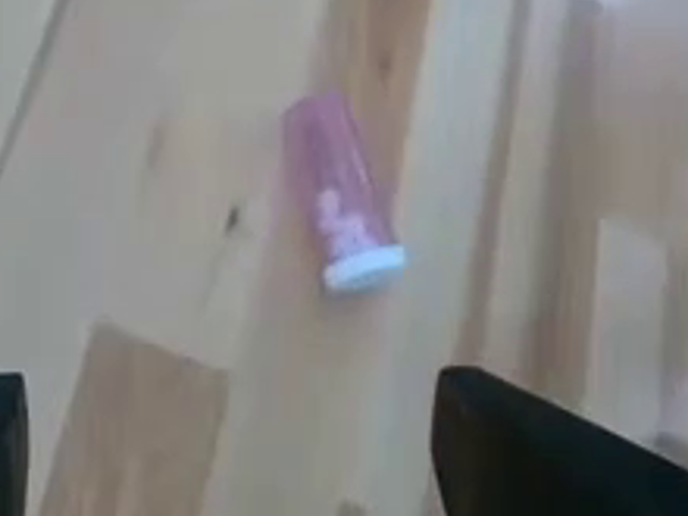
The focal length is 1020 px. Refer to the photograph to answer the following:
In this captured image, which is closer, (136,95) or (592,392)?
(136,95)

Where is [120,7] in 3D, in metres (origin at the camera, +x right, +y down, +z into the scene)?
(-0.075, -0.084, 0.330)

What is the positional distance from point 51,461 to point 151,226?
80 mm

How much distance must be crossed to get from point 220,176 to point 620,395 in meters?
0.168

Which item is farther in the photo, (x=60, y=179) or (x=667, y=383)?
(x=667, y=383)

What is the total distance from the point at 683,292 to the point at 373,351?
145mm

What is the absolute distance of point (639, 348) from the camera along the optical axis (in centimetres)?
40.3

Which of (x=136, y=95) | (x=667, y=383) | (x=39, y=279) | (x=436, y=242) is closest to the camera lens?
(x=39, y=279)

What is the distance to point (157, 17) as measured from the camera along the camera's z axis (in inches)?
13.25

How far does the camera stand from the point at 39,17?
313 millimetres

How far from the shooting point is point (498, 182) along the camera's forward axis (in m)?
0.392

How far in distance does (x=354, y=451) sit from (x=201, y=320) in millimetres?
64

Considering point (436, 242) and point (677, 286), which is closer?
point (436, 242)

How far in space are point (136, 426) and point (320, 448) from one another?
0.061 metres

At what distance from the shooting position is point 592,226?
1.345 feet

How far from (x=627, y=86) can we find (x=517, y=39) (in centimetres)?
5.5

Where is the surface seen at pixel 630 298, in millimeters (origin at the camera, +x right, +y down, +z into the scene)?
(103, 15, 408)

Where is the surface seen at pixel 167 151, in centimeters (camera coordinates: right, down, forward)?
(-5.8, -3.4, 32.3)

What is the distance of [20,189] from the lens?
0.293 m

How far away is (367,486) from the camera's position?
0.325 metres

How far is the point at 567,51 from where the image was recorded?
433mm

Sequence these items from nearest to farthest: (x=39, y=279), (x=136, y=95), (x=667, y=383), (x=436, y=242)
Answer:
(x=39, y=279), (x=136, y=95), (x=436, y=242), (x=667, y=383)

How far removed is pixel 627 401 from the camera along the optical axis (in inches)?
15.42
